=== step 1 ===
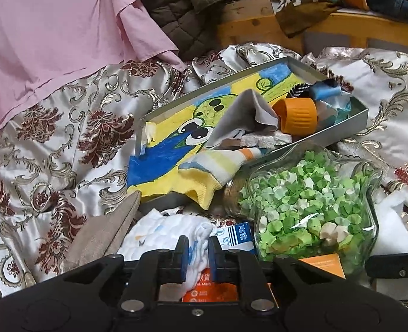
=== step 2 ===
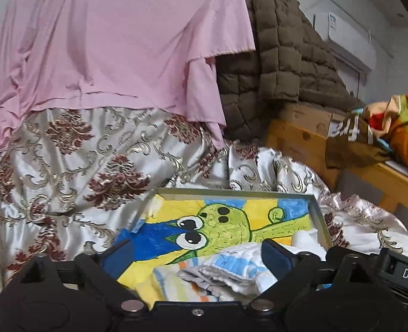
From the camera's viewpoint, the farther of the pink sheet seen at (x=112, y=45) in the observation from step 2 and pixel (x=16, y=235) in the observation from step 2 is the pink sheet seen at (x=112, y=45) in the observation from step 2.
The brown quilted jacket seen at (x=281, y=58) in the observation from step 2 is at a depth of 608 mm.
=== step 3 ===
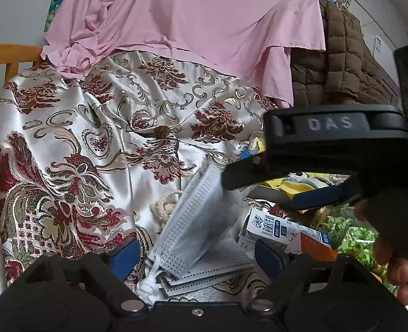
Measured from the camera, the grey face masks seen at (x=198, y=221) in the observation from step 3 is 141 mm away.
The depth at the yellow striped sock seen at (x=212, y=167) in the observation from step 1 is 228 mm.
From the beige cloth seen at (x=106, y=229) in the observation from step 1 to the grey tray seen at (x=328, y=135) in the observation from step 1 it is 283 mm.
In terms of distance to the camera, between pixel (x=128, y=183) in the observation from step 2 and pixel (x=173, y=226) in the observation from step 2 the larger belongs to pixel (x=128, y=183) in the observation from step 2.
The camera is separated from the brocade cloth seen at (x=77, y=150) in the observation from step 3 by 209 mm.
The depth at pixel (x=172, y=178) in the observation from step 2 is 562 mm.
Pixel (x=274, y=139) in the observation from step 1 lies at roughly 237 mm from the camera.
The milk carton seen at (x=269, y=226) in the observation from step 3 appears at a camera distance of 236 mm.
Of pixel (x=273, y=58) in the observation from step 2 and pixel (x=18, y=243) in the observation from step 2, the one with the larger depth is pixel (x=273, y=58) in the observation from step 2.
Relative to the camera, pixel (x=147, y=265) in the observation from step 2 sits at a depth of 323 mm.
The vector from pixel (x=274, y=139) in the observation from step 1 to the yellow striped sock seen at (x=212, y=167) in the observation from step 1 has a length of 77 mm.
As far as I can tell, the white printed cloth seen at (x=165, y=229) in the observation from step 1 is 183 mm from the camera.
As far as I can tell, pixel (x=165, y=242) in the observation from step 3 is 132 mm from the camera.
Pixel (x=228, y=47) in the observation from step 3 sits 972 mm from the camera.
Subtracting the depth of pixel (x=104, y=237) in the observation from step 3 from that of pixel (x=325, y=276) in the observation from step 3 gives -72 mm.
